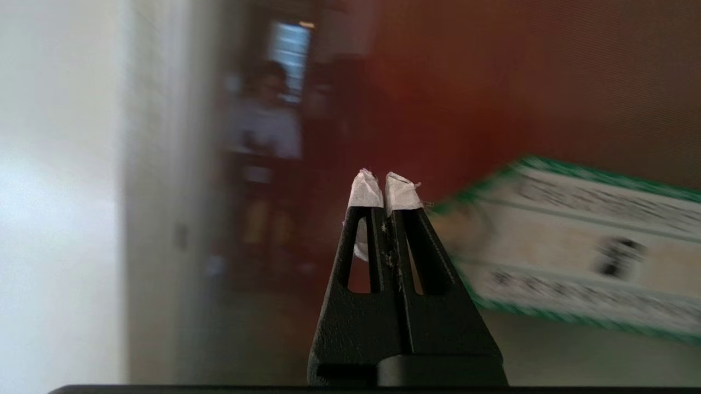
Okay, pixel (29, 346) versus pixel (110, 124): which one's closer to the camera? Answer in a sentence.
That would be pixel (110, 124).
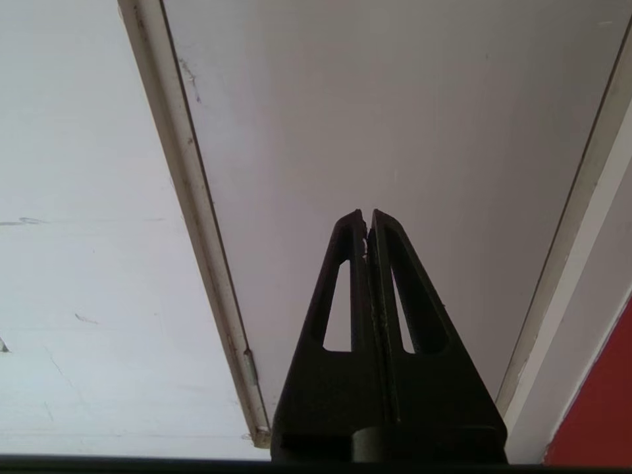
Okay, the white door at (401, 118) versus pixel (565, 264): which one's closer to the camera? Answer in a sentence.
That would be the white door at (401, 118).
